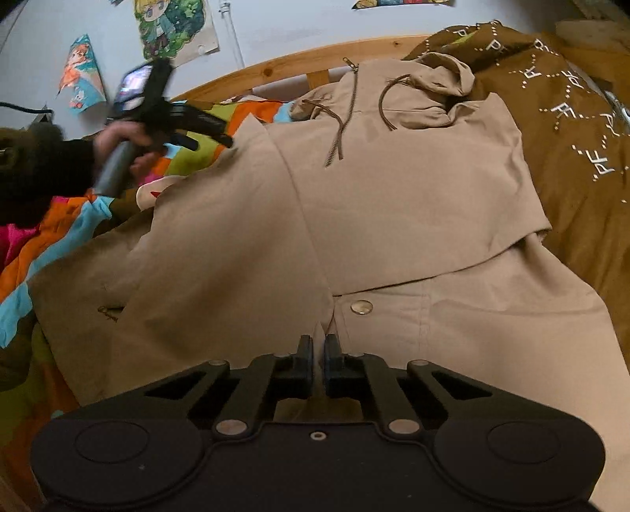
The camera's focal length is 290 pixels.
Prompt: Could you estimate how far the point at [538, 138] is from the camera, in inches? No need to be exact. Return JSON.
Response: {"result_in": 9}

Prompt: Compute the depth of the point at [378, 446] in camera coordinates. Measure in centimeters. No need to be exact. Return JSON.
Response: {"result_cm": 5}

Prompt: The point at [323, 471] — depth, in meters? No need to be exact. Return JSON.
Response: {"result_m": 0.04}

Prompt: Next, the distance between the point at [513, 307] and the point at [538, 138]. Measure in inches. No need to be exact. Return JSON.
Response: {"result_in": 9}

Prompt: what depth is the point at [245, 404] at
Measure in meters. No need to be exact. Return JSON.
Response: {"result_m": 0.06}

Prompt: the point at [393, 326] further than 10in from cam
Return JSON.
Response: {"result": false}

